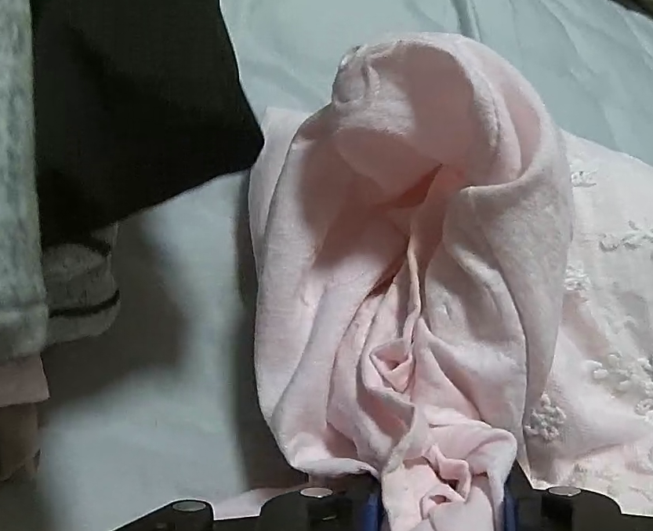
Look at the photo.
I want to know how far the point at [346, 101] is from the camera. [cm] 13.2
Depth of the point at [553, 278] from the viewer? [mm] 121
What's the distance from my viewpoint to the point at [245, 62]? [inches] 10.6
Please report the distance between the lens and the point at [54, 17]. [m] 0.106
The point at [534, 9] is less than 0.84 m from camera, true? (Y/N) Y
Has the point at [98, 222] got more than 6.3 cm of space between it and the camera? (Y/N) Y
